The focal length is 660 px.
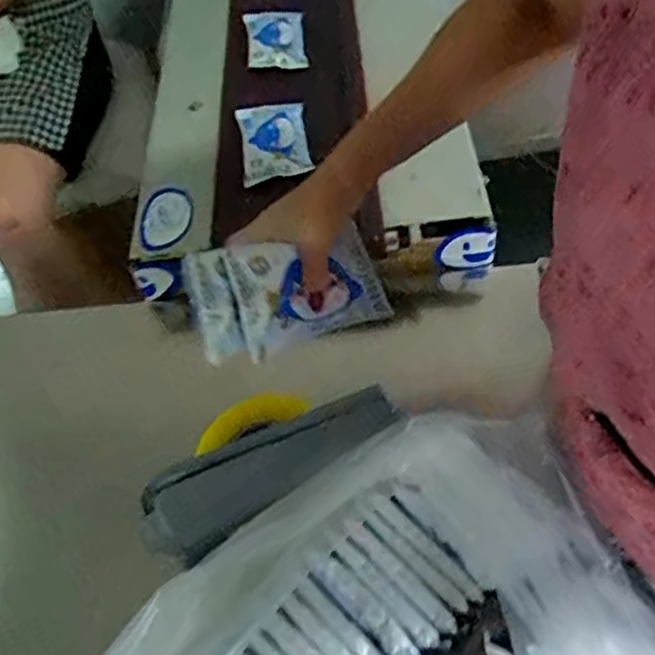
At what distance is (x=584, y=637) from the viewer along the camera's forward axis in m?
0.463

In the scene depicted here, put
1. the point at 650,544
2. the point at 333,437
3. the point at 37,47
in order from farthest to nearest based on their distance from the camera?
the point at 37,47 > the point at 333,437 > the point at 650,544

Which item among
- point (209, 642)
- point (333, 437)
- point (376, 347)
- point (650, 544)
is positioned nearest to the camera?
point (650, 544)

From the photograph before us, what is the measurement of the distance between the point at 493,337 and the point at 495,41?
0.443m

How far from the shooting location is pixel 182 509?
582mm

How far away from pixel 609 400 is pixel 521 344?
0.472 m

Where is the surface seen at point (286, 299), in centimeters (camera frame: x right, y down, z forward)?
(-3.1, -2.1, 50.1)

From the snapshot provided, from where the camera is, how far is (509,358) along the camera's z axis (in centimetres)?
86.3

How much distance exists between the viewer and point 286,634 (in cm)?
50.5

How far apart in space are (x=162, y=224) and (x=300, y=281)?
13.04 inches

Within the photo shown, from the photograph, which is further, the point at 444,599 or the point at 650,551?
the point at 444,599

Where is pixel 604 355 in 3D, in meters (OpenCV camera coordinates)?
(0.158, 0.016, 0.375)

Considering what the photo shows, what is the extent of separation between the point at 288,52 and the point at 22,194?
1.629ft

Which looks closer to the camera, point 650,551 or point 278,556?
point 650,551

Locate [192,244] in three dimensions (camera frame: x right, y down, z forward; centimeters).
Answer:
(-16.0, -9.9, 78.3)

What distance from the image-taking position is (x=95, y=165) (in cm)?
125.1

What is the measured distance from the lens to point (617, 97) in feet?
0.986

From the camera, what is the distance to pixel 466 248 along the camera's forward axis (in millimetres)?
768

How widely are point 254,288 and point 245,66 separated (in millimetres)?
540

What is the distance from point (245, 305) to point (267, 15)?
2.157 feet

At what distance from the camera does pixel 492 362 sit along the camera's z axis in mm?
861

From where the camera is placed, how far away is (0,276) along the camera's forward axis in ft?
5.953

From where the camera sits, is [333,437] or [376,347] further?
[376,347]
